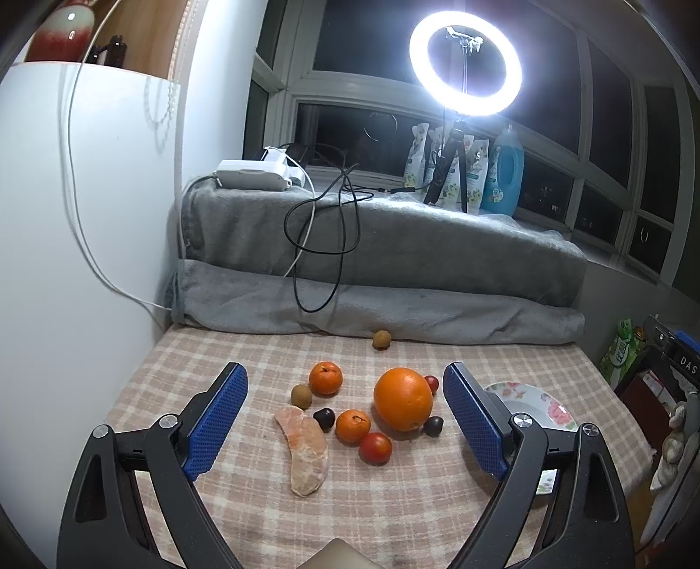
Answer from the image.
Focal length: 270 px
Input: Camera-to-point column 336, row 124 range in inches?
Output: about 39.0 in
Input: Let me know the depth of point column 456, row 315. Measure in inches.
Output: about 17.0 in
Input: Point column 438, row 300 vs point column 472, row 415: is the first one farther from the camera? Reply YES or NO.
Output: YES
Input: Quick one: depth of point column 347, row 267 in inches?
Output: about 17.0 in
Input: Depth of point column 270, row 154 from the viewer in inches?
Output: about 16.2 in
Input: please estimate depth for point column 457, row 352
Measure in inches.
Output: about 16.3 in
